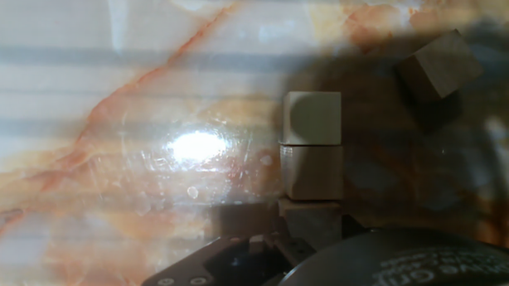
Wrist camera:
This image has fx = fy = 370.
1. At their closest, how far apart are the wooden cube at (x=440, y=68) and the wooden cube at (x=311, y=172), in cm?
6.0
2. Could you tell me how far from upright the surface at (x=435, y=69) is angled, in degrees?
88
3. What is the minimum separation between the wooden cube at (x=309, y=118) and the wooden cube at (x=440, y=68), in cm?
4.6
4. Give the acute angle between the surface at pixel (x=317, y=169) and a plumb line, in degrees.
87
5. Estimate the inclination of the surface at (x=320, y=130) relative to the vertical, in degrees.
88
